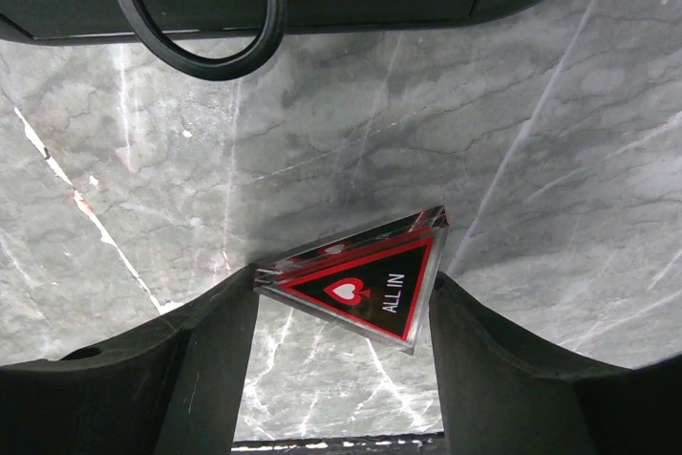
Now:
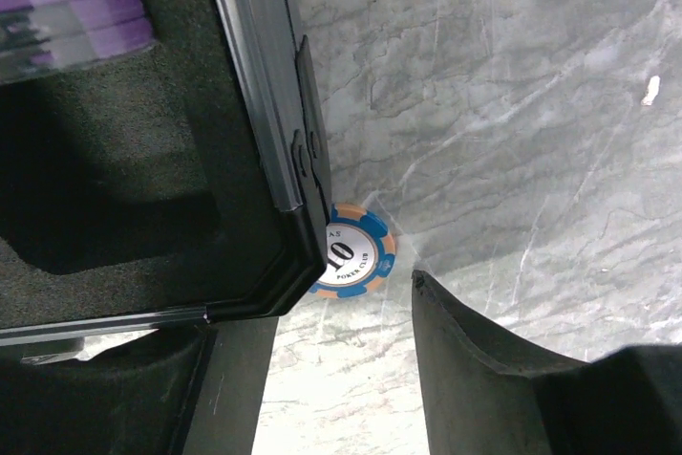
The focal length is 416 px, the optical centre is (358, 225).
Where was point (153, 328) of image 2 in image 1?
on the gripper
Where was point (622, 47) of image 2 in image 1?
out of view
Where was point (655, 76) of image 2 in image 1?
out of view
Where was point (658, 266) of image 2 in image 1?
out of view
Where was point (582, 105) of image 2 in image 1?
out of view
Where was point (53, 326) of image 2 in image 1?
out of view
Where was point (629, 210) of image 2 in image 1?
out of view
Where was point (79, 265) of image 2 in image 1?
out of view
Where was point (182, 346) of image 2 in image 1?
on the gripper
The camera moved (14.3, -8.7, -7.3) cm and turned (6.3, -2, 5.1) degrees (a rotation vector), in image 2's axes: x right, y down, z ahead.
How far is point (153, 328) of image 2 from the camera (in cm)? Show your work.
In image 1: it moves with the camera, so can't triangulate
Estimated depth ≈ 8.8 cm
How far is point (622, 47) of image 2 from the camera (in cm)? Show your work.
In image 1: out of view, so can't triangulate
Estimated depth ≈ 10.8 cm
